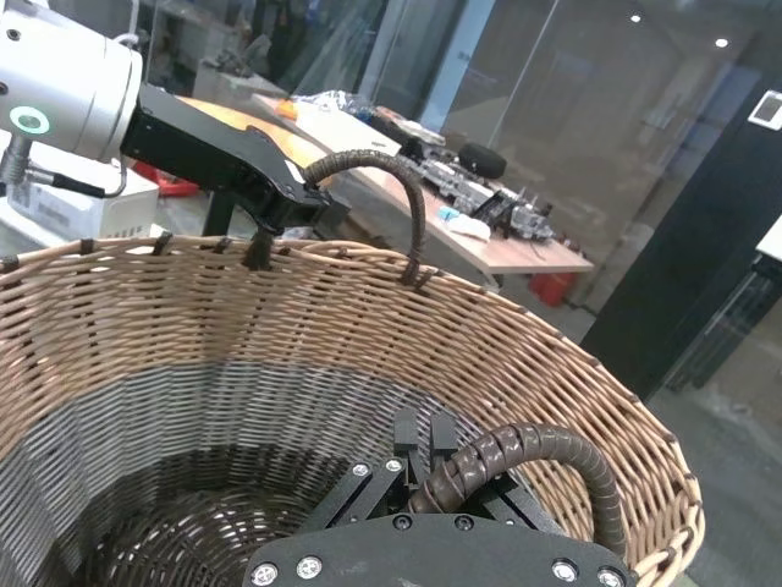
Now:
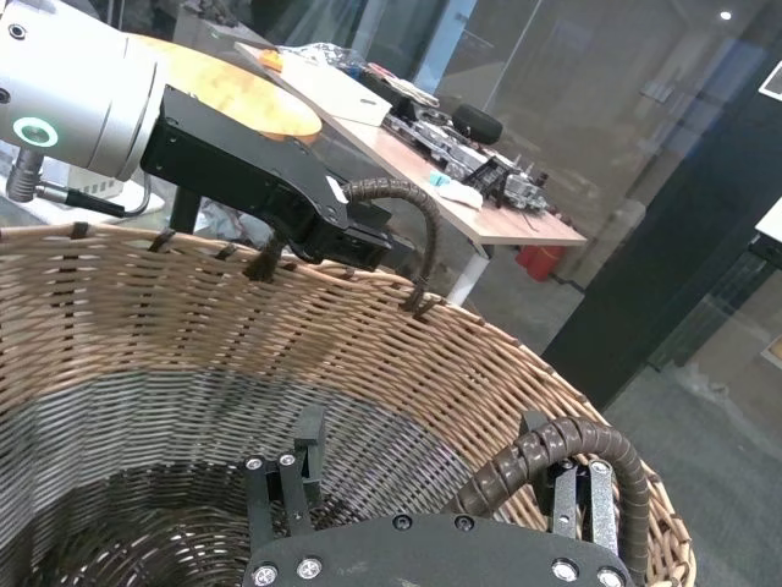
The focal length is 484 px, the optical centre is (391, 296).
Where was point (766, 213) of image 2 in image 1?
[765, 234]
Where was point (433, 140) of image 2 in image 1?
[440, 177]
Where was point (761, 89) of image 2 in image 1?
[751, 118]
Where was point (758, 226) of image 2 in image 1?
[758, 247]
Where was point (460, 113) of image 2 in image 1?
[465, 151]
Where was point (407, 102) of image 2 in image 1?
[415, 142]
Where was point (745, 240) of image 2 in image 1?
[748, 260]
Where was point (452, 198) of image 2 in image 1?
[461, 232]
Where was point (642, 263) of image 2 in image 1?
[649, 286]
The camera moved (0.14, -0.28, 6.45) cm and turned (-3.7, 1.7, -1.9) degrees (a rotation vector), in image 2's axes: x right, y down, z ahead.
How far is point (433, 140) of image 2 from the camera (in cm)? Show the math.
Same point in image 1: (440, 177)
Lens distortion: small
With the camera's turn undone = (440, 177) rotated by (3.7, -1.7, 1.9) degrees = (431, 145)
Parallax in y = 145 - 140 = 5 px, too small to triangulate
Depth ≈ 158.0 cm
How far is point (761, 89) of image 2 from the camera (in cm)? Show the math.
Same point in image 1: (751, 118)
Lens distortion: small
With the camera's turn undone = (751, 118) rotated by (3.7, -1.7, 1.9) degrees = (744, 98)
Parallax in x = 744 - 761 = -17 px
Pixels from centre = 744 - 391 = 353 px
Depth = (focal length · move right - pixels from centre · move ahead) / parallax = (484 · 0.14 - 353 · 6.45) / (-17) = (67.76 - 2276.85) / (-17) = -2209.09 / (-17) = 129.9 cm
